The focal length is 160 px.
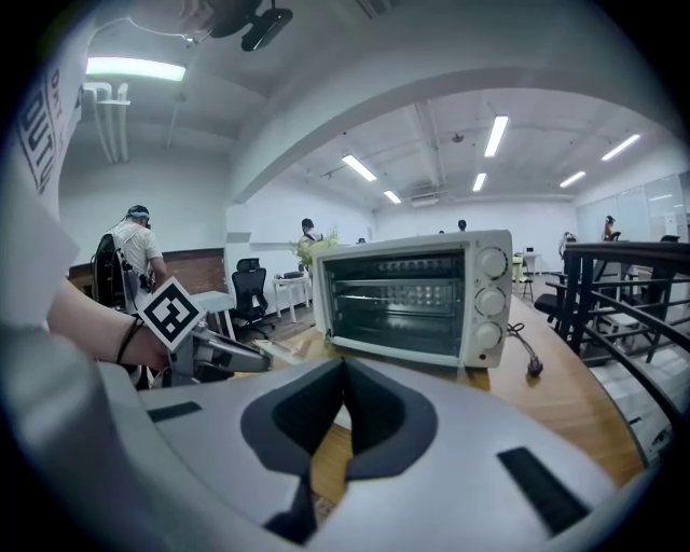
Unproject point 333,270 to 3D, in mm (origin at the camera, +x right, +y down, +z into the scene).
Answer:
(-40, -19, 379)

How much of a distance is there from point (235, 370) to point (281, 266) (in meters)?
3.111

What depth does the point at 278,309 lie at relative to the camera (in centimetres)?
286.2

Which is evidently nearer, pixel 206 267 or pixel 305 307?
pixel 206 267

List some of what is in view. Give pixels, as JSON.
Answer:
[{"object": "oven", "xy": [416, 298]}]

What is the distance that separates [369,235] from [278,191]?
11.815 ft

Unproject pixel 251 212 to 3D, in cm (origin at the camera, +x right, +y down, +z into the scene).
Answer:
(-172.0, -113.9, 246.1)

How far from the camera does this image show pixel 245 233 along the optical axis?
7.126 ft

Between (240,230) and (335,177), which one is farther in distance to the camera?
(335,177)

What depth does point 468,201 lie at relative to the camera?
425.7cm

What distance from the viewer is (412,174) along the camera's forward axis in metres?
4.044

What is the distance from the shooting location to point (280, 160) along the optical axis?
1.277 m

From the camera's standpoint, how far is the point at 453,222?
4.625m

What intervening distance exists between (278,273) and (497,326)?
3.235 metres

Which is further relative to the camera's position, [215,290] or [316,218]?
[316,218]

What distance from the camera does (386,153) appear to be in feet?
10.134

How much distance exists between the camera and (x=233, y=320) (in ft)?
7.250

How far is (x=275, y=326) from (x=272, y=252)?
4.430ft
